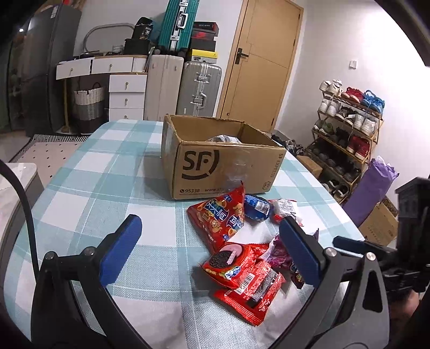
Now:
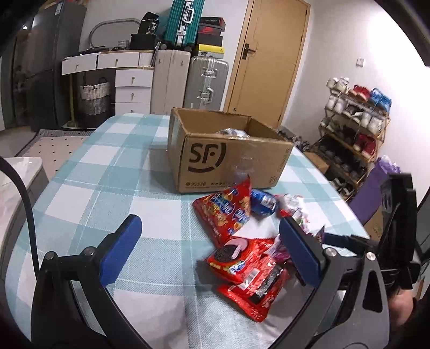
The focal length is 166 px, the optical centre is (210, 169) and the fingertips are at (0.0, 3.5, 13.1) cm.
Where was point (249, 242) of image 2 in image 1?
[243, 248]
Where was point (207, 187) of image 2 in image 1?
[201, 194]
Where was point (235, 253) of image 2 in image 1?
[230, 259]
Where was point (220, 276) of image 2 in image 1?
[216, 281]
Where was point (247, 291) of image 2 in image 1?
[243, 296]
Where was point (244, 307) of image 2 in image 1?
[241, 311]
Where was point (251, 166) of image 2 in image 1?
[244, 172]
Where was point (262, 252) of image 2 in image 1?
[257, 257]
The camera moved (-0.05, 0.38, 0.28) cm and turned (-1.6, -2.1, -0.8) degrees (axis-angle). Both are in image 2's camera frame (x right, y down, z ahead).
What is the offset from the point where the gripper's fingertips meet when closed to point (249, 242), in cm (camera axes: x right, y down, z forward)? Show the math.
Match in image 1: (243, 248)
Lens distortion: small
With the camera's turn undone = (243, 248) rotated by (1.6, 2.1, 0.8) degrees = (248, 243)
Parallax in x = 248 − 249 = -1 px, too small to triangulate
Depth ≈ 19.2 cm
Right of the camera ≈ 4.9 cm
Down from the camera ≈ 9.3 cm
From the fingertips = (right, down, depth) − fingertips = (4.9, 9.3, 19.2) − (0.0, 3.5, 13.1) = (4.9, 5.8, 6.1) cm
Would the fingertips close on that exact spot? no
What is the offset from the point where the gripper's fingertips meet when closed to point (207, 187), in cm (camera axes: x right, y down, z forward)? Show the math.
Match in image 1: (201, 194)
Lens distortion: small
With the camera's turn undone = (201, 194) rotated by (1.6, 2.1, 0.8) degrees = (207, 189)
Parallax in y = 189 − 187 = 2 px, too small to triangulate
Depth ≈ 30.8 cm
Right of the camera ≈ -0.7 cm
Down from the camera ≈ 3.4 cm
From the fingertips = (right, down, depth) − fingertips = (-0.7, 3.4, 30.8) − (0.0, 3.5, 13.1) = (-0.7, -0.1, 17.7) cm
Would the fingertips close on that exact spot? no
